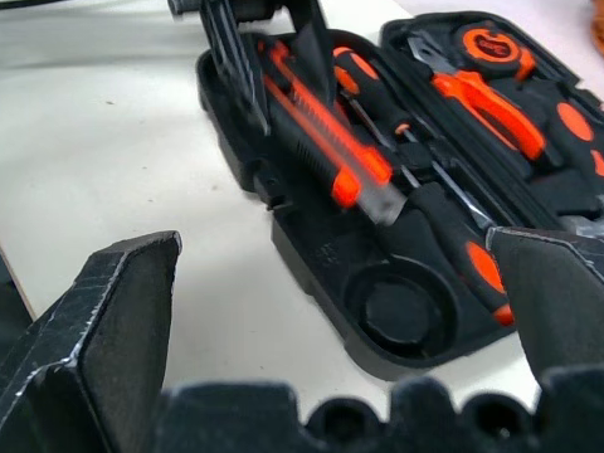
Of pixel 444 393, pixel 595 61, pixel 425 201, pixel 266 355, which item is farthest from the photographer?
pixel 595 61

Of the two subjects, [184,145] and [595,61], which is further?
[595,61]

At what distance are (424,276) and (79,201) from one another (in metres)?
0.185

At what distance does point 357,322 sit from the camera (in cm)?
23.7

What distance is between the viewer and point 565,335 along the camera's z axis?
76 mm

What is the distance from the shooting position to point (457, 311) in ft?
0.801

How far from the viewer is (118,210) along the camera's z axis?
26.2cm

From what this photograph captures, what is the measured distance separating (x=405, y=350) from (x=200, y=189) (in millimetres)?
141

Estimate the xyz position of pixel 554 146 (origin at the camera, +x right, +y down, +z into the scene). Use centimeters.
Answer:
(16.8, -5.3, 32.8)

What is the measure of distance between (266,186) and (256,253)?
0.036m

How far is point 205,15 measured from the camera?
27.3 centimetres

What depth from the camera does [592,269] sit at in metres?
0.070

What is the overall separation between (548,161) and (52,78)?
0.321m

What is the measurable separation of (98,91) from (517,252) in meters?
0.292

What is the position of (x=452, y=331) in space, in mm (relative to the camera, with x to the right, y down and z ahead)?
(73, 51, 239)

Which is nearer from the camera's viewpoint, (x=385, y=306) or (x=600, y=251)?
(x=600, y=251)

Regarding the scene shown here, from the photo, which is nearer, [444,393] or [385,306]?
[444,393]

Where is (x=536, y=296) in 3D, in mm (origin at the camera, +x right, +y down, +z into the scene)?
(41, 12, 85)

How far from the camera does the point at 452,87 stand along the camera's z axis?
343mm

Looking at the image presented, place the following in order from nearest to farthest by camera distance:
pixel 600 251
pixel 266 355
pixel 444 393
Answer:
pixel 444 393
pixel 600 251
pixel 266 355

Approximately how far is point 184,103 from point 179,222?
0.314 feet

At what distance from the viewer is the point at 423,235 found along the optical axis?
0.881ft

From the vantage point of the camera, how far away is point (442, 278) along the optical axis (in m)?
0.257
